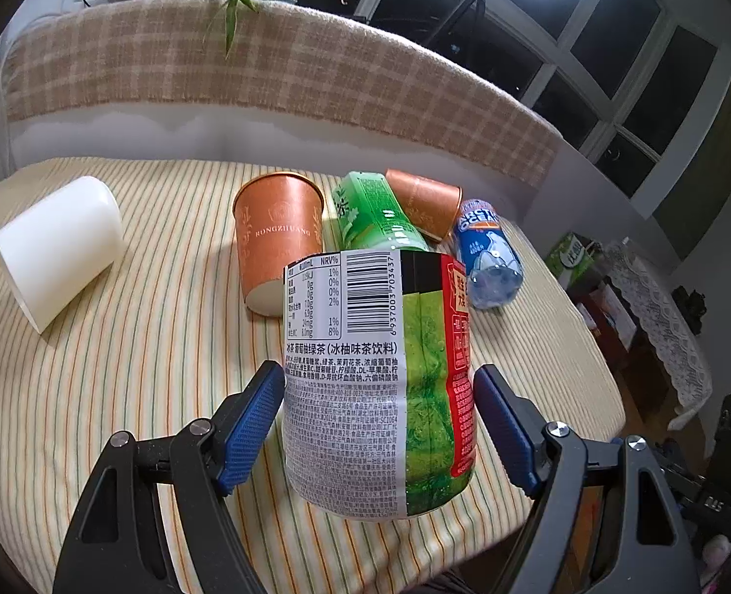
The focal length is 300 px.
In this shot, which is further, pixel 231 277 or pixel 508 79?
pixel 508 79

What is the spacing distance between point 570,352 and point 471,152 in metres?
0.33

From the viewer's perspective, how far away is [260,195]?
18.7 centimetres

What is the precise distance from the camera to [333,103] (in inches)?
12.26

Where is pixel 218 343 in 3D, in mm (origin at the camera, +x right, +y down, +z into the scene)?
(-94, 30, 175)

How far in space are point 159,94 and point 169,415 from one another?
13.16 inches

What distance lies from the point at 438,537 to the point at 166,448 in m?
0.17

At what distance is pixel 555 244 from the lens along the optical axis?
0.72 metres

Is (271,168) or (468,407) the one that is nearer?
(468,407)

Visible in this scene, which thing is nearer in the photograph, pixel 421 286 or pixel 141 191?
pixel 421 286

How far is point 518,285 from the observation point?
26.6 centimetres

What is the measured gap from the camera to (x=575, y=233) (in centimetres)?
69.8

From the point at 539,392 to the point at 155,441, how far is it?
304 millimetres

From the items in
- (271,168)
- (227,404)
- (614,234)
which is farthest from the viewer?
(614,234)

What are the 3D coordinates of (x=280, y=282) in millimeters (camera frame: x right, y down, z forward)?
(-49, -8, 169)

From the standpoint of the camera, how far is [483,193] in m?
0.50

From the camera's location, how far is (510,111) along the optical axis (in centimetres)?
36.5

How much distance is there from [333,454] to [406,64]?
1.284 ft

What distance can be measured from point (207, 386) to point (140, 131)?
1.071 ft

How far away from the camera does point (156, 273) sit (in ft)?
0.60

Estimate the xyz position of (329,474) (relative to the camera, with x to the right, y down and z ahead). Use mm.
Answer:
(-12, 57, 85)

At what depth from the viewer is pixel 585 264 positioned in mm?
649

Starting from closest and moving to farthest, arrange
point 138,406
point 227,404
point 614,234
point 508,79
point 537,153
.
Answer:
1. point 227,404
2. point 138,406
3. point 537,153
4. point 614,234
5. point 508,79
